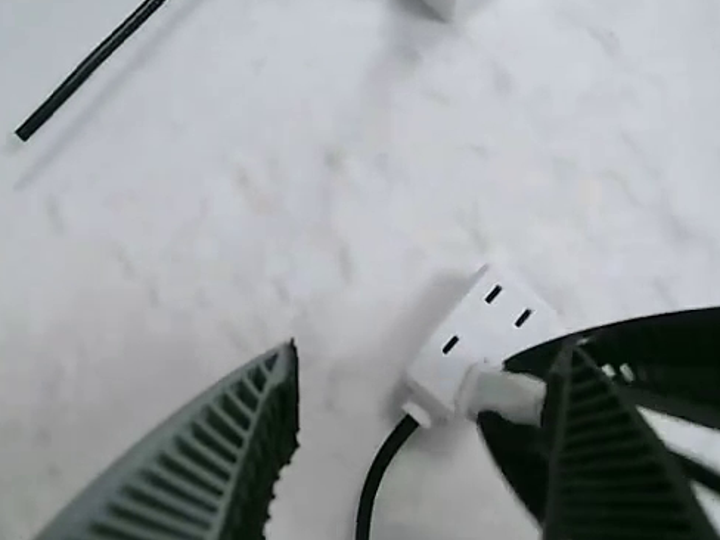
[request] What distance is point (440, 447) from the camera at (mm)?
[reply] 217mm
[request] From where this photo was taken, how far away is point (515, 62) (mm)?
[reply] 231mm
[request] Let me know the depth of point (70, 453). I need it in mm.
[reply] 216mm
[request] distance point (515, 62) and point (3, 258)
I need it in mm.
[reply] 188mm
